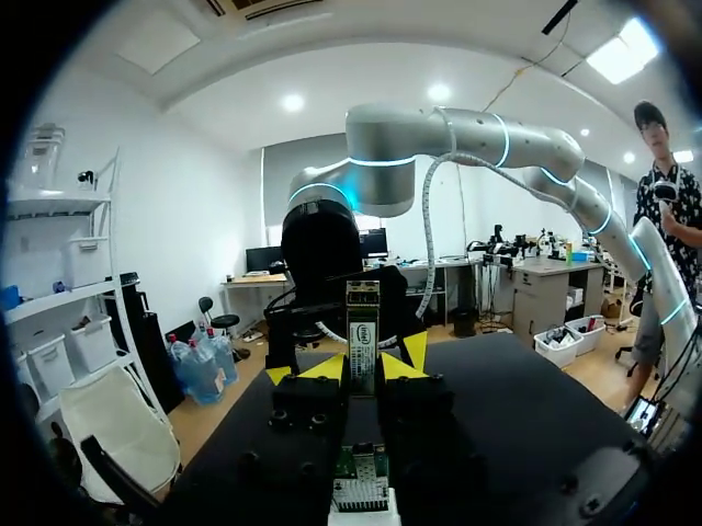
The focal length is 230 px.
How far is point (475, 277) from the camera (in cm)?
241.6
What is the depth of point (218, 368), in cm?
139.4
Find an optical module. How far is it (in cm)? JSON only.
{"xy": [362, 312], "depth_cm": 11.7}
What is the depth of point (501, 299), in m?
2.01
